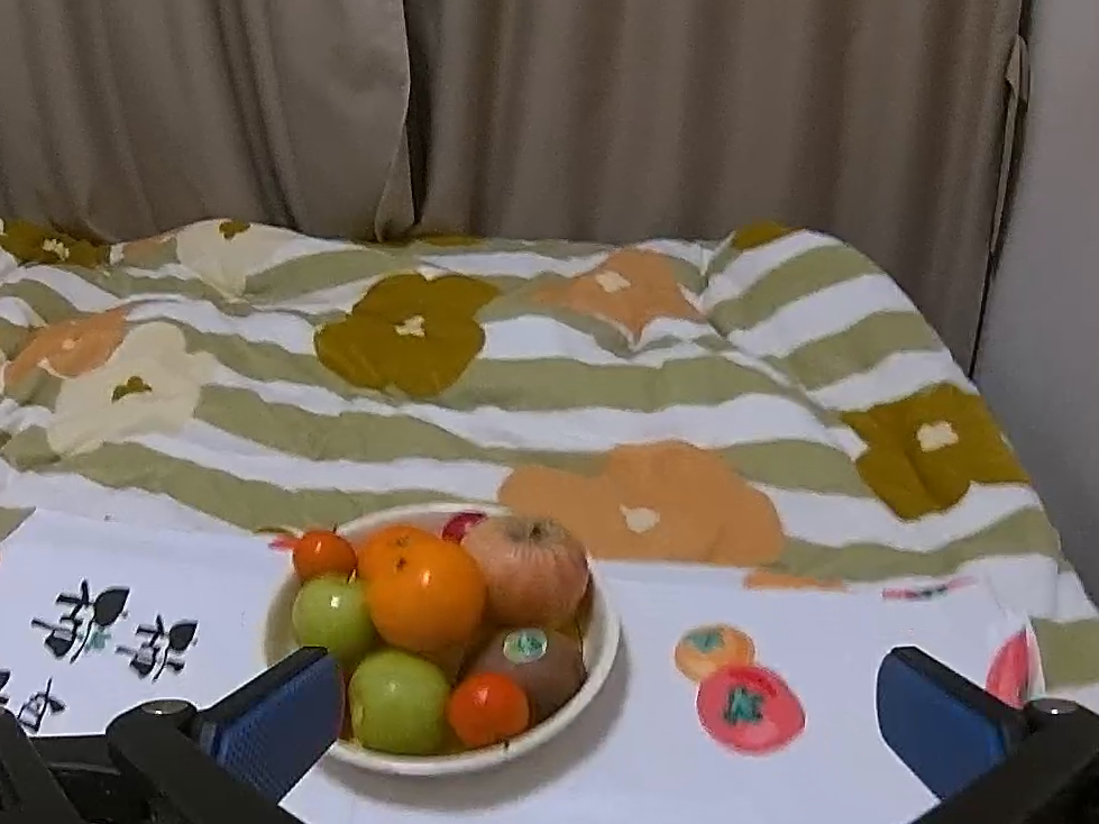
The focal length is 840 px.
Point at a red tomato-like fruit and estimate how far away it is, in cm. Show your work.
Location: (487, 711)
Endpoints: (477, 673), (497, 742)
Apparent size = √((497 - 477)² + (742 - 673)²) = 72 px
Real size ≈ 3.4 cm
Distance = focal length × real size / apparent size = 840 × 3.4 / 72 = 39.7 cm
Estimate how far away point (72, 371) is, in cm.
104.1
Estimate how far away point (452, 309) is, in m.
1.11
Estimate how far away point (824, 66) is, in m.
1.28
